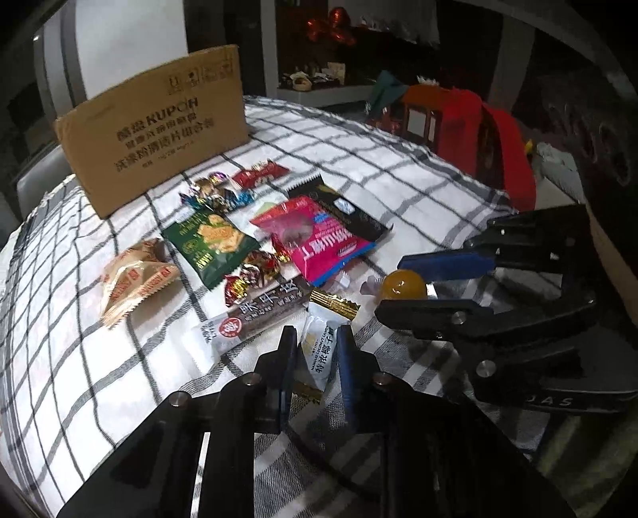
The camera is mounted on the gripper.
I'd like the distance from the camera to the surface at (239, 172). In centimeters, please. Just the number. 22.8
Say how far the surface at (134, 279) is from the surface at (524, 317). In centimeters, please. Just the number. 21.2
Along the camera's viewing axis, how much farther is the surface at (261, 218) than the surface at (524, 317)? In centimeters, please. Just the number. 11.6
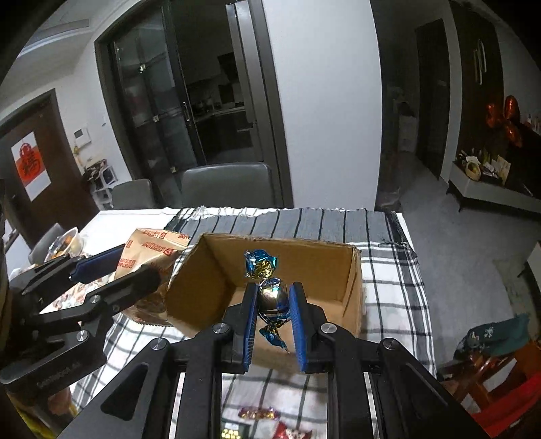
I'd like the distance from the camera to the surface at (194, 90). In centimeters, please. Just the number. 291.0
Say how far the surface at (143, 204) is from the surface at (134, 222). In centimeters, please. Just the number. 10.6
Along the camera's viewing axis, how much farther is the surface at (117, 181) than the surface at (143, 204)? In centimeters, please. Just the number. 95.4
